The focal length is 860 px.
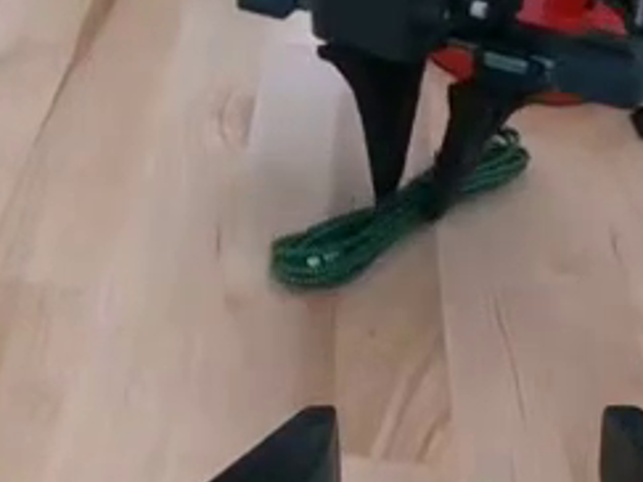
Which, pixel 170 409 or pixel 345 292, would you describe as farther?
pixel 345 292

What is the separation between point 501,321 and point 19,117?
0.239 meters

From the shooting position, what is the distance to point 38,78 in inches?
17.21

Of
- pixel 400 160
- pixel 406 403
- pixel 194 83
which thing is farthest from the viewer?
pixel 194 83

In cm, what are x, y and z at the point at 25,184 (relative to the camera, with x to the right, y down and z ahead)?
(-12.5, -2.4, 38.1)

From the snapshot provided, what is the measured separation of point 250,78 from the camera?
0.471m

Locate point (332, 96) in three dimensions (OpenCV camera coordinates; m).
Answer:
(0.007, -0.078, 0.475)

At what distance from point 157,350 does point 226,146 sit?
13.1 centimetres

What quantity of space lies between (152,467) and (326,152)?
0.199 meters

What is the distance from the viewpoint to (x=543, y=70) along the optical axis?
1.080 feet

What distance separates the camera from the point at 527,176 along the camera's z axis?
45.6 centimetres

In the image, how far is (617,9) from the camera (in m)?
0.559

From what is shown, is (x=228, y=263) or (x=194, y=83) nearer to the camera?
(x=228, y=263)

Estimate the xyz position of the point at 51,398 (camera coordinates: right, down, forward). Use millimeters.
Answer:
(-93, 55, 305)

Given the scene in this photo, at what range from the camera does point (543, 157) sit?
18.58 inches

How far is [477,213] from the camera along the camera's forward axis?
0.424 meters

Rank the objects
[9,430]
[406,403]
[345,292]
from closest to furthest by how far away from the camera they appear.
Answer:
1. [9,430]
2. [406,403]
3. [345,292]

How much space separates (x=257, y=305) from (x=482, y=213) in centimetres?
13.5

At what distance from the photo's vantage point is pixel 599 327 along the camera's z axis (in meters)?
0.381

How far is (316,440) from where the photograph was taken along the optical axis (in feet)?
0.303

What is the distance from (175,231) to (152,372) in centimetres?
7.6

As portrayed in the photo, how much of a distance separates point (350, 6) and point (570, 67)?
0.285 feet

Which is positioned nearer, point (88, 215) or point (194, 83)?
point (88, 215)
